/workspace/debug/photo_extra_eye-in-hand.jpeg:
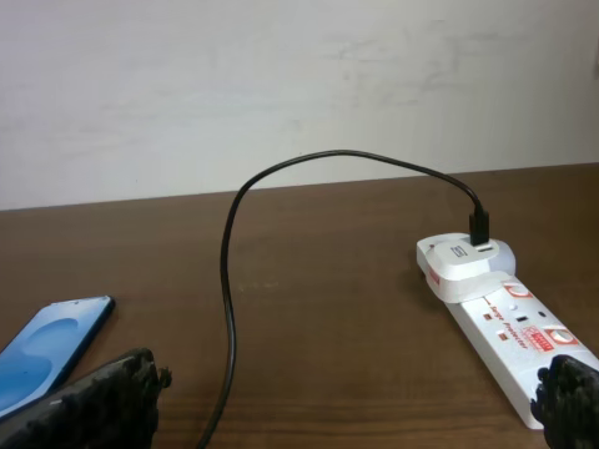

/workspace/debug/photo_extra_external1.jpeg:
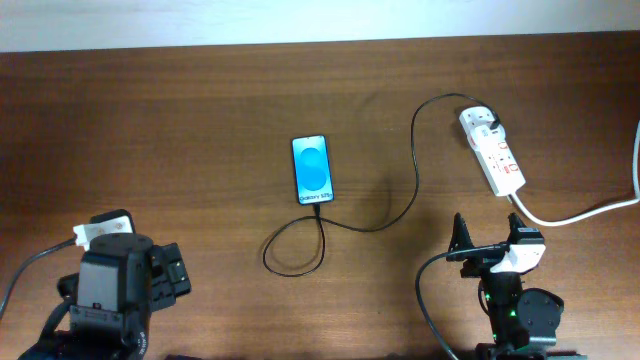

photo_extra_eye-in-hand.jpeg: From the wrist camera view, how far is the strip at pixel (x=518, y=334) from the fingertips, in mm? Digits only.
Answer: 229
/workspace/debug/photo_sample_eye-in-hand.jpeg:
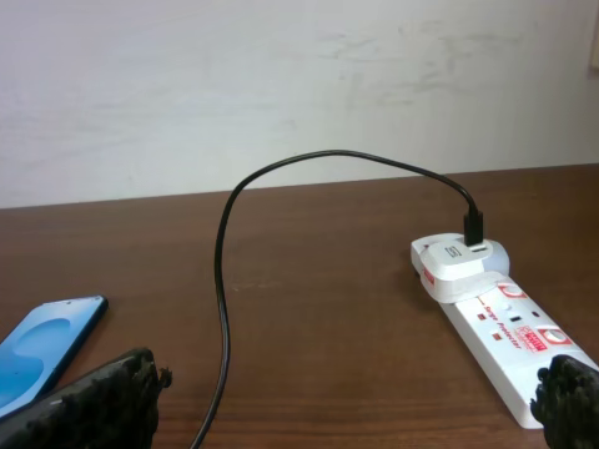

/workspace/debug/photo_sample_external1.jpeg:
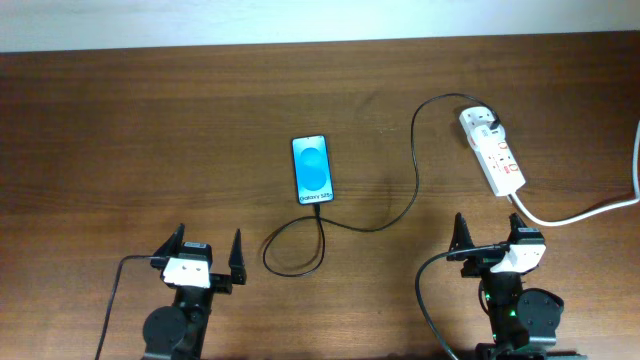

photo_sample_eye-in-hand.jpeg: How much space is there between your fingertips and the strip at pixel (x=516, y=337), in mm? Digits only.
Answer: 227
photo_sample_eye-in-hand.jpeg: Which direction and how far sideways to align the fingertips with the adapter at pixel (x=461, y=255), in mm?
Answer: 83 to the right
